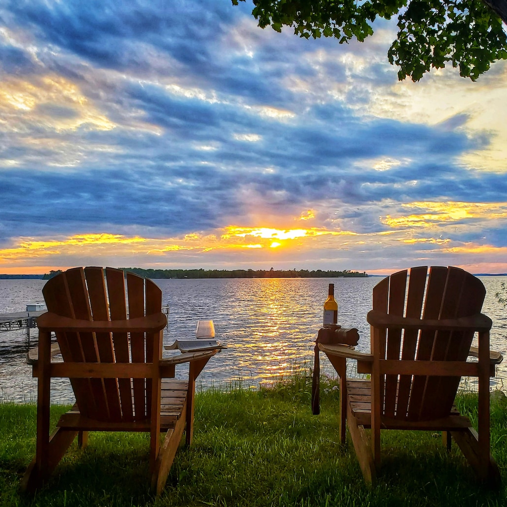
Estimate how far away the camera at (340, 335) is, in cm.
327.5
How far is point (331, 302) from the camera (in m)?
3.469
